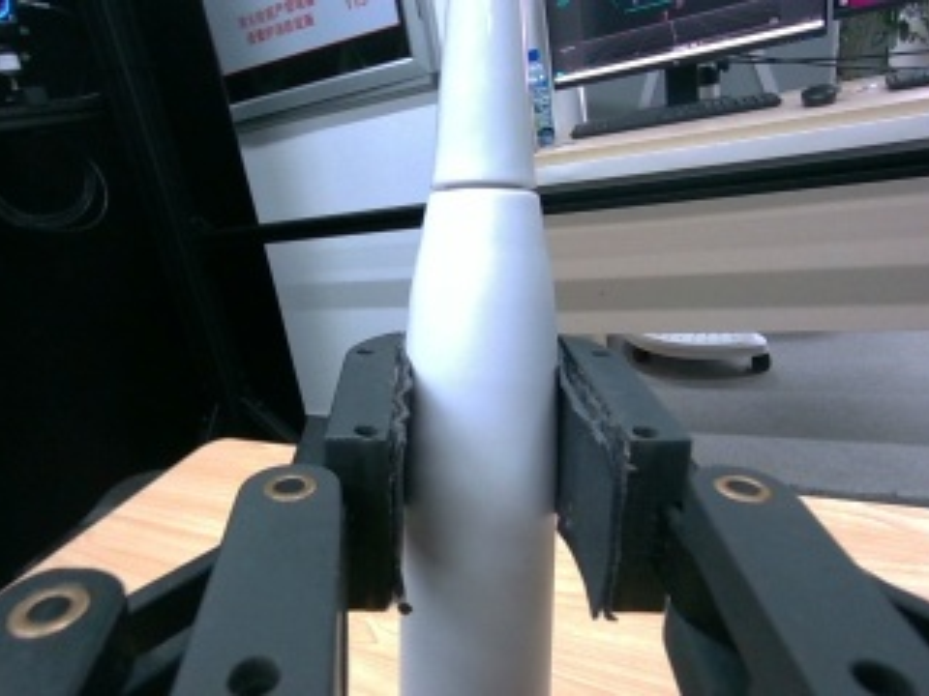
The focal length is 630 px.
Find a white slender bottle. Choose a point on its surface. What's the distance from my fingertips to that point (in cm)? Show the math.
Where the fingertips would meet: at (472, 384), depth: about 11.2 cm
White slender bottle: at (480, 326), depth: about 9.3 cm
Forward = object depth - fingertip depth = 9.3 - 11.2 = -1.9 cm
Right of the fingertips: about 0.0 cm
Down from the fingertips: about -1.0 cm
Straight-line distance = sqrt(forward^2 + right^2 + down^2) = sqrt((-1.9)^2 + 0.0^2 + (-1.0)^2) = 2.1 cm
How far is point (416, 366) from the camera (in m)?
0.097
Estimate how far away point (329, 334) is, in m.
1.763
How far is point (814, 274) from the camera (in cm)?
117.3
